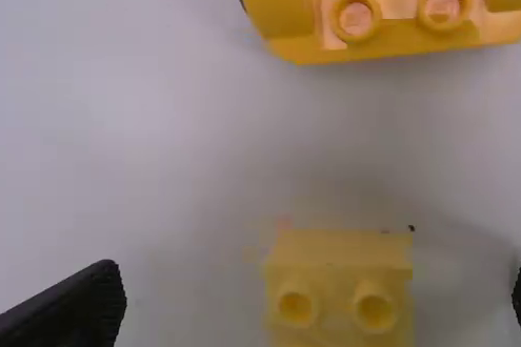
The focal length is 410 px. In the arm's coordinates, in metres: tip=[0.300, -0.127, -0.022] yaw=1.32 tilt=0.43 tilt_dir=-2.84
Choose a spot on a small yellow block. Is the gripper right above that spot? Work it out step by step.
Small yellow block: at (336, 291)
Where the gripper would land: (320, 281)
Offset right in the image ≈ 0.006 m
Offset up in the image ≈ 0.001 m
Image right, in the arm's axes = (cos(yaw), sin(yaw)) = (cos(1.32), sin(1.32)) = (0.248, 0.969)
Image up, in the arm's axes = (-sin(yaw), cos(yaw)) = (-0.969, 0.248)
Move = offset right × image right + offset up × image up = 0.006 × (0.248, 0.969) + 0.001 × (-0.969, 0.248) = (0.001, 0.006) m
New position = tip + move = (0.300, -0.127) + (0.001, 0.006) = (0.301, -0.121) m
Length of the move = √(0.001² + 0.006²) = 0.006 m
Lined up (within 0.02 m)? 0.006 < 0.02, so yes
